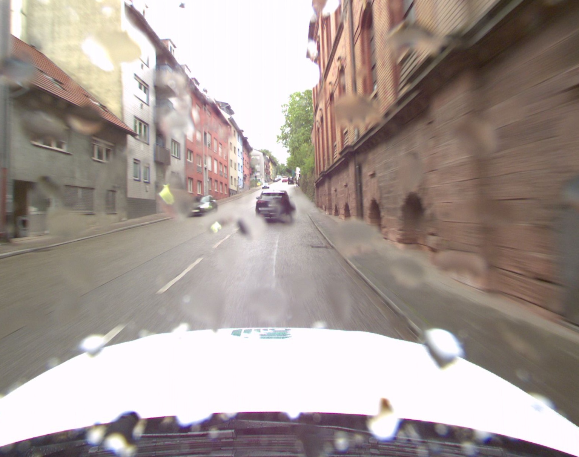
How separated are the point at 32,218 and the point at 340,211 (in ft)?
43.6

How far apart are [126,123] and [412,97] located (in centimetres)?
1888

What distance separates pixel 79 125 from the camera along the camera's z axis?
51.7 feet

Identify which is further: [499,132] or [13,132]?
[13,132]

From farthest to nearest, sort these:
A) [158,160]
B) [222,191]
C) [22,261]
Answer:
[222,191] > [158,160] > [22,261]

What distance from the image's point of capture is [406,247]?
8.90m

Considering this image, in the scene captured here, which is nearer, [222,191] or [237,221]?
[237,221]

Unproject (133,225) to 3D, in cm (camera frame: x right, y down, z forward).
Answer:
(-803, -17, 1812)

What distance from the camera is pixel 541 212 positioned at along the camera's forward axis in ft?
13.6

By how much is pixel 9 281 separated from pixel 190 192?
94.6 ft

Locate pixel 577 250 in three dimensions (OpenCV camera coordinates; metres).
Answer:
(2.69, 0.18, 3.77)

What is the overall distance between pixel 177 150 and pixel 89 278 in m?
26.9

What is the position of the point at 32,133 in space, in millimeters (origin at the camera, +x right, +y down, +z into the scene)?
(-9949, -3603, 12959)

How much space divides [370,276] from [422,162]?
8.53 feet

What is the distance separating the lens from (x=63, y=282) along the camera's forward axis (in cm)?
624

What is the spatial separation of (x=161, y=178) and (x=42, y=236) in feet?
45.9

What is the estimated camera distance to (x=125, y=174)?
2051 centimetres

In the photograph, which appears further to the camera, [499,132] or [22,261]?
[22,261]

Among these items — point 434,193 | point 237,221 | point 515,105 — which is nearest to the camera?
point 515,105

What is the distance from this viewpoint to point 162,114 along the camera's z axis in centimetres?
2661

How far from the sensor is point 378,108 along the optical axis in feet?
33.9

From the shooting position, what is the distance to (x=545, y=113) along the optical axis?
3906 millimetres

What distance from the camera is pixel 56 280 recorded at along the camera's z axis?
6468 millimetres
